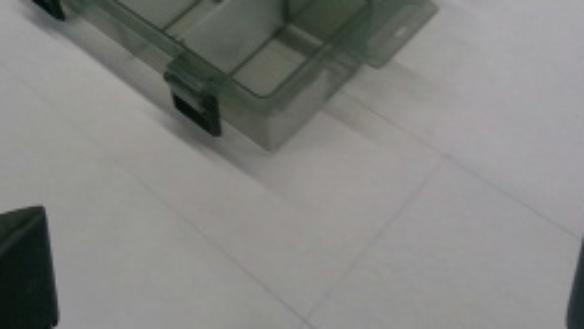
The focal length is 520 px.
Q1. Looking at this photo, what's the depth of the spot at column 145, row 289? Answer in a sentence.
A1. The spot at column 145, row 289 has a depth from the camera of 0.204 m.

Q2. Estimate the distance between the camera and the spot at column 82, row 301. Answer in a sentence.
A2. In this image, the depth of the spot at column 82, row 301 is roughly 0.202 m.

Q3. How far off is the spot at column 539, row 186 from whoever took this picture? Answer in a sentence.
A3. By my estimate, the spot at column 539, row 186 is 0.218 m from the camera.

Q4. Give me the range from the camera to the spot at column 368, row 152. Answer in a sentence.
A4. By my estimate, the spot at column 368, row 152 is 0.230 m from the camera.

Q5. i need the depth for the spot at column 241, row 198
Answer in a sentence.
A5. The camera sees the spot at column 241, row 198 at a depth of 0.222 m.

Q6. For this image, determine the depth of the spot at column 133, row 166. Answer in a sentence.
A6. The estimated depth of the spot at column 133, row 166 from the camera is 0.232 m.

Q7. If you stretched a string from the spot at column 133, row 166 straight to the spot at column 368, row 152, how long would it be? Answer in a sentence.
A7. The segment joining the spot at column 133, row 166 and the spot at column 368, row 152 has a length of 0.105 m.

